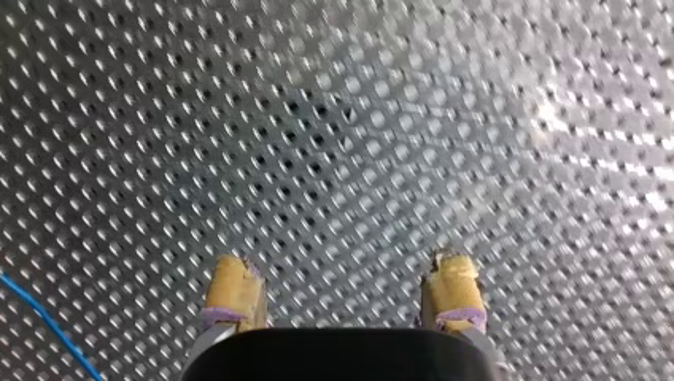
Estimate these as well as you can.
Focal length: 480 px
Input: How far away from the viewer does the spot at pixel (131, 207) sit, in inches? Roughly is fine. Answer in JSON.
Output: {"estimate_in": 14}
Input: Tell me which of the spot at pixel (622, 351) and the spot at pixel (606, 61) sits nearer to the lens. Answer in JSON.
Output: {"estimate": "spot at pixel (606, 61)"}
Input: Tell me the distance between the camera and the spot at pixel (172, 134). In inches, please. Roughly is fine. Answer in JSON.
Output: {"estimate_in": 13}
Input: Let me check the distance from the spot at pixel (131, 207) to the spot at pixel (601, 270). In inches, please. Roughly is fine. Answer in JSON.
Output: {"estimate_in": 14}
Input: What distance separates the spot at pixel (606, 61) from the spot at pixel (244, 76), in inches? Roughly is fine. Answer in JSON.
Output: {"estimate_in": 9}
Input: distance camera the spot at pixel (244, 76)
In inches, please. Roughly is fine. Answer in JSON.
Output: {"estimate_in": 13}
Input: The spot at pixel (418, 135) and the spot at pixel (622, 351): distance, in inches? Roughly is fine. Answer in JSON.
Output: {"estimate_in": 9}
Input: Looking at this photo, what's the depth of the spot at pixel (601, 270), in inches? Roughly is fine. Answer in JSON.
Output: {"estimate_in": 14}
